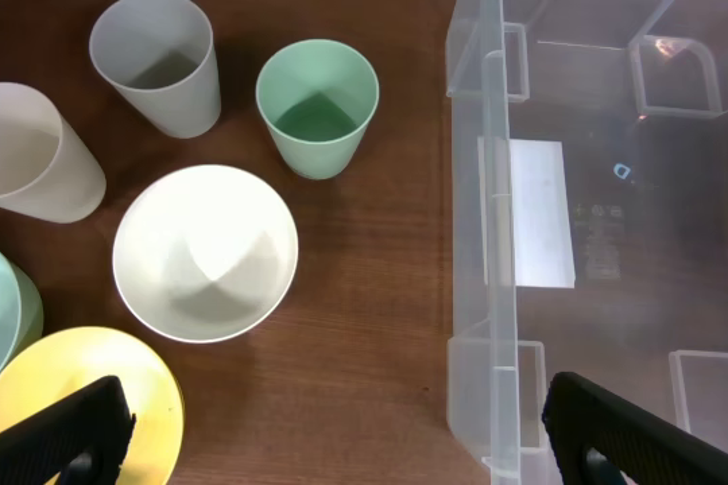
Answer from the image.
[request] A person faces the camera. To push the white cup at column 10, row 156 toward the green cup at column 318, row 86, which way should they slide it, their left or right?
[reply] left
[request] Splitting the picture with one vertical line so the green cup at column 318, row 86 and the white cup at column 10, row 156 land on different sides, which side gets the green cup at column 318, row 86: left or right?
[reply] right
